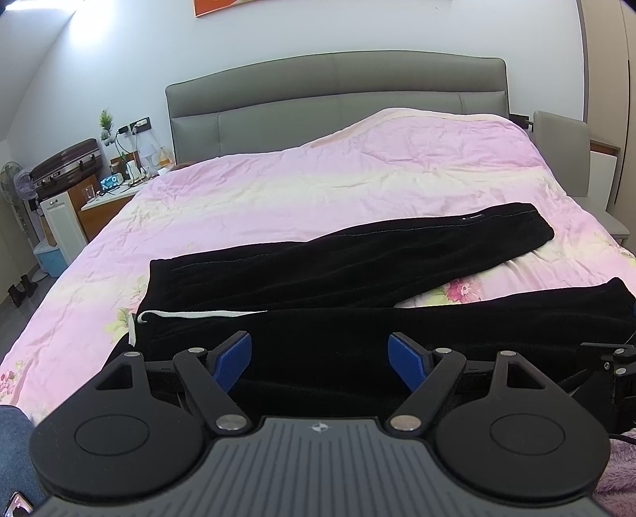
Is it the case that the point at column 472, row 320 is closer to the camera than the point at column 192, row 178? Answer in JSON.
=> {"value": true}
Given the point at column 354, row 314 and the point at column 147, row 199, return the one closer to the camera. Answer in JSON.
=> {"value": "point at column 354, row 314"}
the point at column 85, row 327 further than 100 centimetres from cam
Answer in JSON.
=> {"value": false}
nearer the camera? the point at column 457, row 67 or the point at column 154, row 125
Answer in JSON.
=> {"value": "point at column 457, row 67"}
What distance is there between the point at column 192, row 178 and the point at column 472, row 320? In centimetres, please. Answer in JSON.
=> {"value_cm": 106.3}
